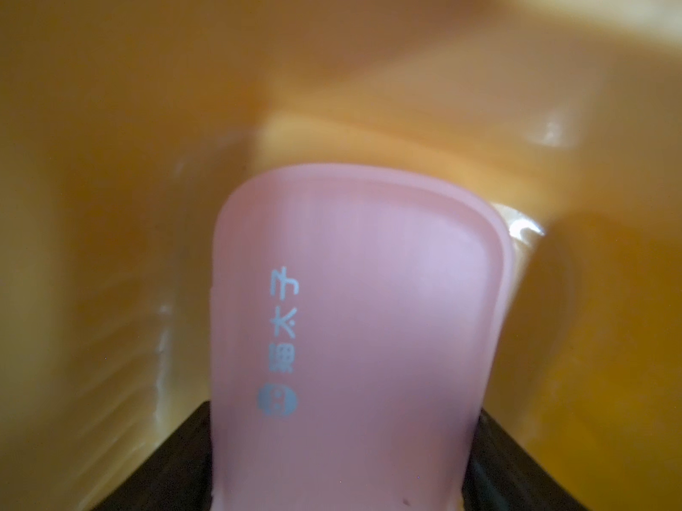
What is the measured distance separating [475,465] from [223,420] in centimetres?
6.6

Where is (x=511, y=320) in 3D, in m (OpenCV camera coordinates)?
(0.055, 0.019, 0.091)

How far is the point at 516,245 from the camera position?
8.4 centimetres

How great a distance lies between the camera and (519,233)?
8.3 cm

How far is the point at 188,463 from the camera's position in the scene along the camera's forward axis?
0.074 meters

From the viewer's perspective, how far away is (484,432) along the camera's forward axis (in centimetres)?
7.5

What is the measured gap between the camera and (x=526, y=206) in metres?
0.080

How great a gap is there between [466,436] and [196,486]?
0.072 metres

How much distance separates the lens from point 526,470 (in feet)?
0.206

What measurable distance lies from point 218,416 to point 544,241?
0.336 feet

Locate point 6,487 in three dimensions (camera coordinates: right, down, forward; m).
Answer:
(-0.084, 0.055, 0.072)

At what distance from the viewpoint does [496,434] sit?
0.239ft

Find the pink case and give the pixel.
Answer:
(354, 310)

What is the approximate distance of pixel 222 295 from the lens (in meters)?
0.075

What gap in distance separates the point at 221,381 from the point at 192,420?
1.8 centimetres
